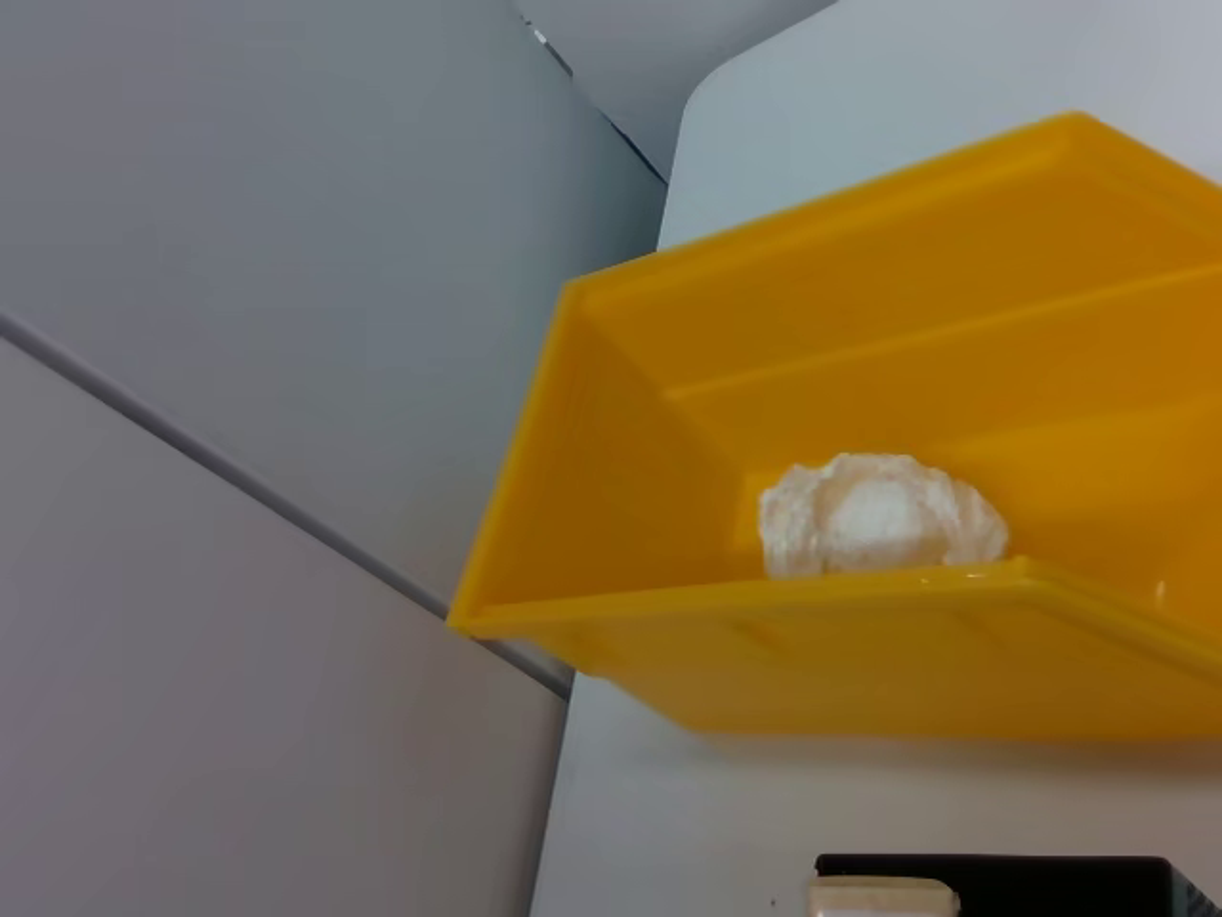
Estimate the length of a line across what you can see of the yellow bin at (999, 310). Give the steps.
True size ≈ 16.7 cm
Edge pixels: (836, 195), (836, 732)
Apparent size = 732 - 195 = 537 px
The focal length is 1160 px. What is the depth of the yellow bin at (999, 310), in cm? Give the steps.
Depth = focal length × true size / apparent size = 1160 × 16.7 / 537 = 36.1 cm
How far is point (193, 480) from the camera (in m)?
0.37
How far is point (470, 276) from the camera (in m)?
0.54
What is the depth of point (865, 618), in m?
0.28
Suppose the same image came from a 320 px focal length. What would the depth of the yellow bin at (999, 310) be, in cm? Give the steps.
Depth = focal length × true size / apparent size = 320 × 16.7 / 537 = 10.0 cm
